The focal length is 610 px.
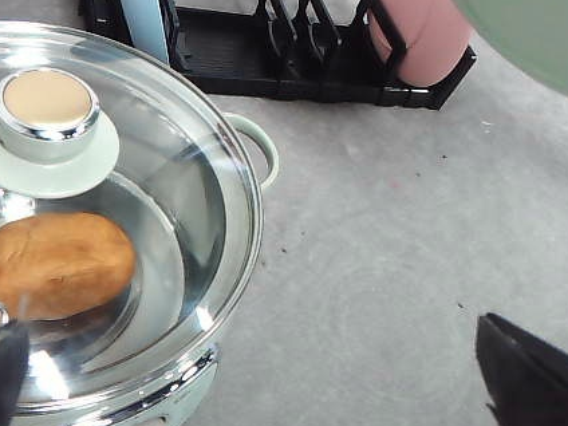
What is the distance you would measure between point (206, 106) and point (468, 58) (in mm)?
384

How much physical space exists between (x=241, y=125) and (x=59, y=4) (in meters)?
0.323

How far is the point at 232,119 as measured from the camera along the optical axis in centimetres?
41.5

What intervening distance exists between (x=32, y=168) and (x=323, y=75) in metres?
0.415

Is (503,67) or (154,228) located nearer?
(154,228)

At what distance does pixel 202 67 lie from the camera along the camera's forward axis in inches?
24.61

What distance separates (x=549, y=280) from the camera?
0.615 meters

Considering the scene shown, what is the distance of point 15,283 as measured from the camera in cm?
32.6

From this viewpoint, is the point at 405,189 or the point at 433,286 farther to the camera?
the point at 405,189

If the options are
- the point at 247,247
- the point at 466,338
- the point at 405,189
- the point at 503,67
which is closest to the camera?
the point at 247,247

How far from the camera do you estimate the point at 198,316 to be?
30.4cm

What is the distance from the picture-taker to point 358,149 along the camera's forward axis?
0.638 meters

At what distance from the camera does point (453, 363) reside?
0.513 meters

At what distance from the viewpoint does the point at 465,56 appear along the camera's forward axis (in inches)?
26.21

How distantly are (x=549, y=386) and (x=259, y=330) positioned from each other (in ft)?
1.285

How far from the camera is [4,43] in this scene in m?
0.370

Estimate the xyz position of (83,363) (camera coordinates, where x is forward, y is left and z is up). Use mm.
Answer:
(379, 124, -94)

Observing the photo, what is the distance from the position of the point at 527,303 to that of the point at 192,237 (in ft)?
1.124

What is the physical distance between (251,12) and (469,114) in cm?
29.2

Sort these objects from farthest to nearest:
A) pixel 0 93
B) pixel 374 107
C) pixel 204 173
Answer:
pixel 374 107 > pixel 204 173 > pixel 0 93

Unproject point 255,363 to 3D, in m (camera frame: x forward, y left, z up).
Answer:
(0.453, 0.021, -0.111)

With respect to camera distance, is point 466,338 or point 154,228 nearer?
point 154,228

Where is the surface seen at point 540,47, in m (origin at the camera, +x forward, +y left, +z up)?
(0.401, -0.167, 0.108)
